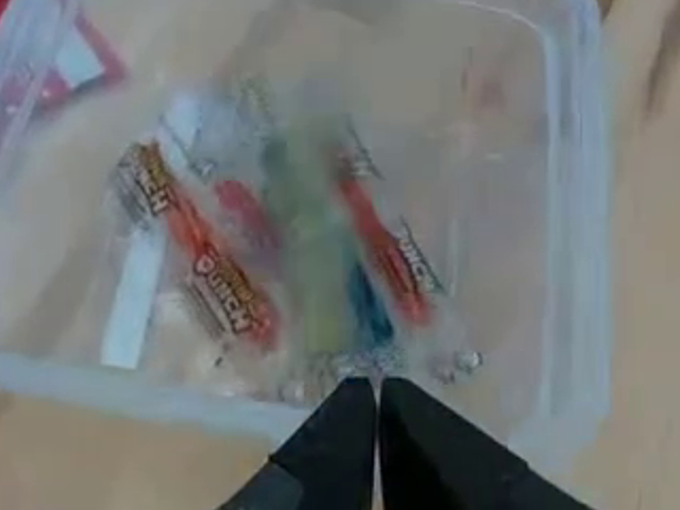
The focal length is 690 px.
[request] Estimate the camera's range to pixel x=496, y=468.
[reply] 7.3 cm
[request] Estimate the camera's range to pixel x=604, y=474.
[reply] 22.6 cm
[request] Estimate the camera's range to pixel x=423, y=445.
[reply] 8.0 cm
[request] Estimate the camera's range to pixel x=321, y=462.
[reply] 7.4 cm
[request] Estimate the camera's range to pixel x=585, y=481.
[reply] 22.4 cm
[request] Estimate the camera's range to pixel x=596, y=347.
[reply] 24.7 cm
